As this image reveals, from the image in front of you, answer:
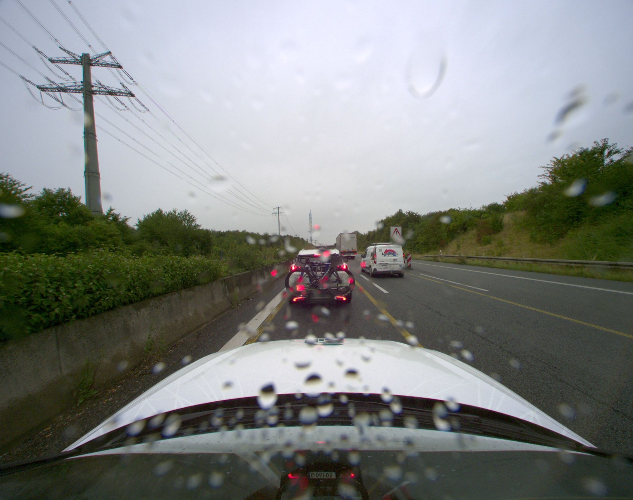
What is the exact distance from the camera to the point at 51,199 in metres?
29.6

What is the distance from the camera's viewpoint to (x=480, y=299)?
22.4 ft

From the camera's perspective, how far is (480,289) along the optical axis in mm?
8460

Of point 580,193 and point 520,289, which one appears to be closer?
point 520,289

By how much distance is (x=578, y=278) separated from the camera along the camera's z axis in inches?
429

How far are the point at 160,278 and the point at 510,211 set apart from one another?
41.4 meters

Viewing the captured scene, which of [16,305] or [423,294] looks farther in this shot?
[423,294]

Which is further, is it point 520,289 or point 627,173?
point 627,173

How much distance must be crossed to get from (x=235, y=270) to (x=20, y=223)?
83.2ft

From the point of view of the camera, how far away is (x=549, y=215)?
1984 centimetres

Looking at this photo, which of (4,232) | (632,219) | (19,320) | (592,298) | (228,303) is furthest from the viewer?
(4,232)

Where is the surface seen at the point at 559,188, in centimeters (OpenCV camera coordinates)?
(2138, -533, 2124)

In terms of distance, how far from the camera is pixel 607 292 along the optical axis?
7.58m

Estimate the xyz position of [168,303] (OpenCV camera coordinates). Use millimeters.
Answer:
(-2608, 920, 4059)

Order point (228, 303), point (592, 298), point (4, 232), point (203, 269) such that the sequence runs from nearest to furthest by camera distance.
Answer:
1. point (203, 269)
2. point (228, 303)
3. point (592, 298)
4. point (4, 232)

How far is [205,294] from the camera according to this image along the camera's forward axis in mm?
5326

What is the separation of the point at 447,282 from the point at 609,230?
12533 millimetres

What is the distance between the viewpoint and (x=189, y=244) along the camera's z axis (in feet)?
139

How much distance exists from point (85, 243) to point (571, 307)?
35.8 metres

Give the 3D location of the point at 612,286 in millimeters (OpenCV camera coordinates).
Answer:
(10636, 1357, 8653)

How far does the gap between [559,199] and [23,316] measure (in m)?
30.8

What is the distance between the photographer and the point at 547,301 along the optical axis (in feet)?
21.5

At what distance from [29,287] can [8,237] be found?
2718 cm
